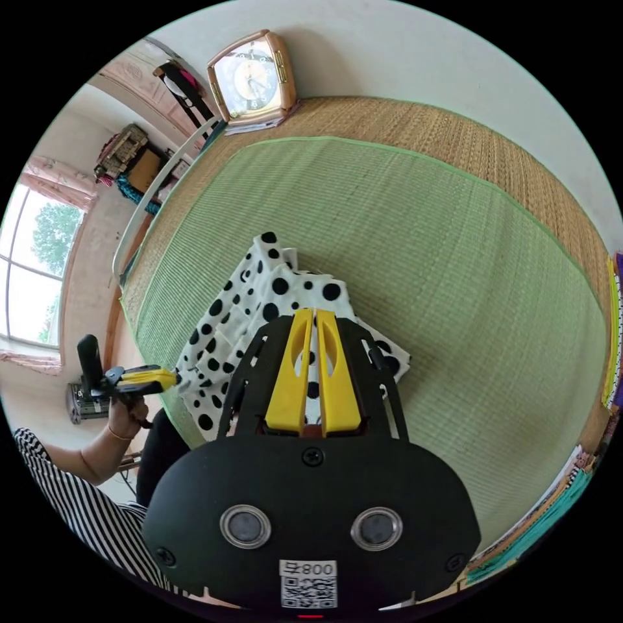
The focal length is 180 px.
Comparing pixel (296,268) with pixel (220,263), the object at greater depth is pixel (220,263).
Comparing pixel (235,224) with pixel (432,278), the object at greater depth is pixel (235,224).
Comparing pixel (255,155) with pixel (374,182), the object at greater depth is pixel (255,155).
The picture puts pixel (341,156) at a depth of 27.3 centimeters.
A straight line from pixel (341,156) to pixel (235,224) would be 25.4 centimeters long.
